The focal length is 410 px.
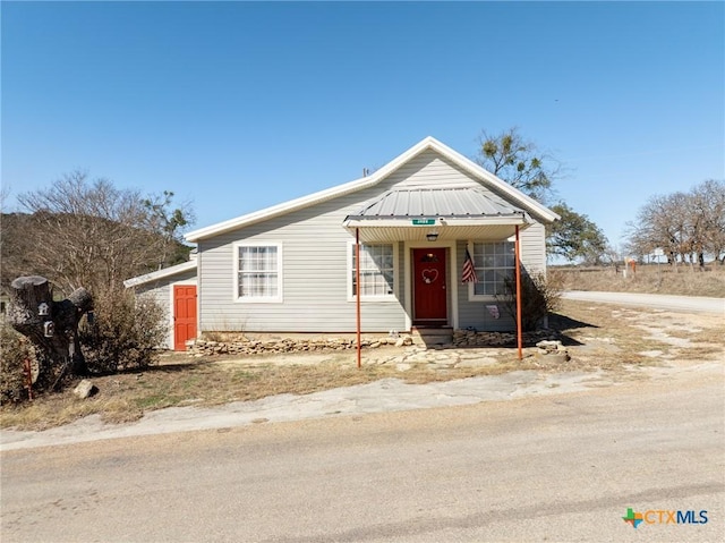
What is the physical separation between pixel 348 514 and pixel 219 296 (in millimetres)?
9550

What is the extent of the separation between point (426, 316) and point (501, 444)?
24.3 ft

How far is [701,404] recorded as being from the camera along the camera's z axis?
211 inches

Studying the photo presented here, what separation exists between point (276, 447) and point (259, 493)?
3.45 feet

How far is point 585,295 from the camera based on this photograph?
102ft

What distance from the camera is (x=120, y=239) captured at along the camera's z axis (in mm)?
19641

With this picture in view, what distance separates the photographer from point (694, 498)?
3.09 m

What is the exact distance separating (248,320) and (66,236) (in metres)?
11.6

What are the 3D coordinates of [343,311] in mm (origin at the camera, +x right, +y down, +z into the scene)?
(-518, 1100, 11469)

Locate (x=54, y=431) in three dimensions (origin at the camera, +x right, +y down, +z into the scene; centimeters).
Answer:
(-395, 205, 531)

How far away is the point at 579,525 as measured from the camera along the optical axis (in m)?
2.79

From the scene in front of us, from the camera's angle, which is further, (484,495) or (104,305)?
(104,305)

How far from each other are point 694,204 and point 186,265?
157 feet

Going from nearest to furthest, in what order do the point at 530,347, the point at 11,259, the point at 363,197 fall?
the point at 530,347 < the point at 363,197 < the point at 11,259

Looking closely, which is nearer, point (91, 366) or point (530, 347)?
point (91, 366)

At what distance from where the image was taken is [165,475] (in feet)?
12.7

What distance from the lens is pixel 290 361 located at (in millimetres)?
9742

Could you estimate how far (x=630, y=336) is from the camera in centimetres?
1107

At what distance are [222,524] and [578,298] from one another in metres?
28.4

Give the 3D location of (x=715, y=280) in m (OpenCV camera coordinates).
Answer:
(21.44, 0.55, 25.12)

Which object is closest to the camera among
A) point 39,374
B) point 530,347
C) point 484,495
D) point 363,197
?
point 484,495

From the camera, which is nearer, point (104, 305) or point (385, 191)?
point (104, 305)

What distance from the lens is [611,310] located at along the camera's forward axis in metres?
18.5
